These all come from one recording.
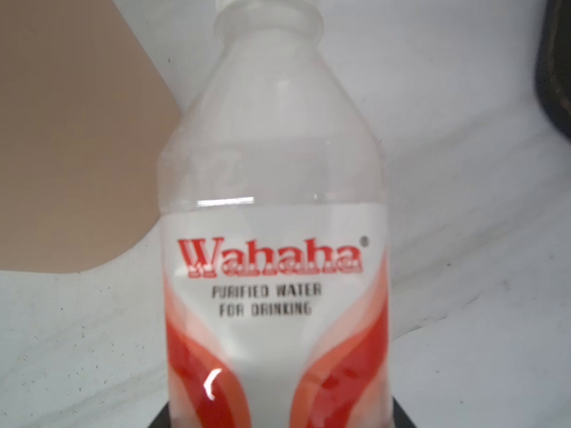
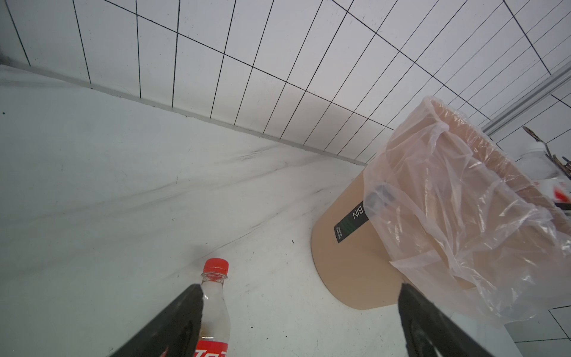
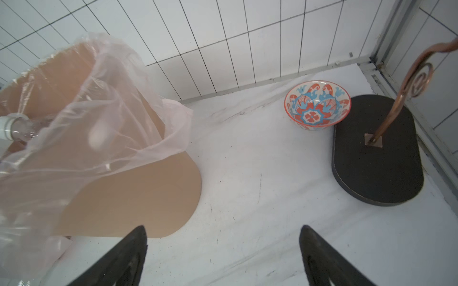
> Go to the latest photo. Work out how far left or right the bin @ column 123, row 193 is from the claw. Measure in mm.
119 left
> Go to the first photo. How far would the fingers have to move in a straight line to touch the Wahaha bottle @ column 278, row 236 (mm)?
58
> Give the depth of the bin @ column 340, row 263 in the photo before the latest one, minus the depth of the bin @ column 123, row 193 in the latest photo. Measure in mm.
125
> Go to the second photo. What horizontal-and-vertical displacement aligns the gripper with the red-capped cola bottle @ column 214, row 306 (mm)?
87 left / 133 down
